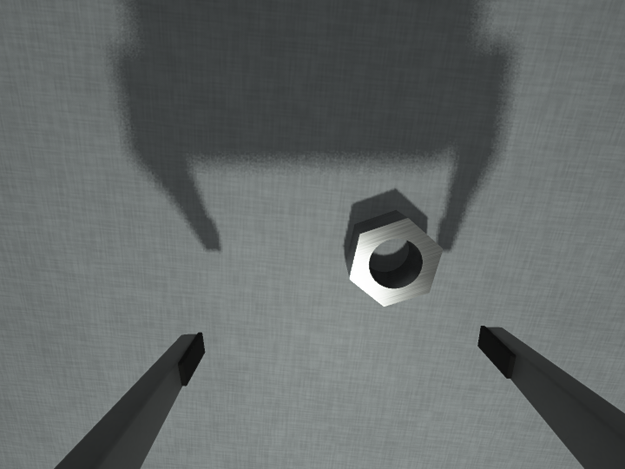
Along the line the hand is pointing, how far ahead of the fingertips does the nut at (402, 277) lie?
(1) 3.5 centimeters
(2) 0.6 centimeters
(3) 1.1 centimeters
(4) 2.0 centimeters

(1) 3.5 centimeters

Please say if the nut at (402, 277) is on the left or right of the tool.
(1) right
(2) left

(1) right

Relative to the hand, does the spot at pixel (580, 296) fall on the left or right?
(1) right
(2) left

(1) right

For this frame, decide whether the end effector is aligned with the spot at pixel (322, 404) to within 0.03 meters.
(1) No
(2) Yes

(1) No

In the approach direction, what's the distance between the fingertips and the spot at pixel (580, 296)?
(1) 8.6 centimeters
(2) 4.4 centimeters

(2) 4.4 centimeters

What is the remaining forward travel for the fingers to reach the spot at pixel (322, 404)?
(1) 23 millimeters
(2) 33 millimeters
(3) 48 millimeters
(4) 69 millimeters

(3) 48 millimeters

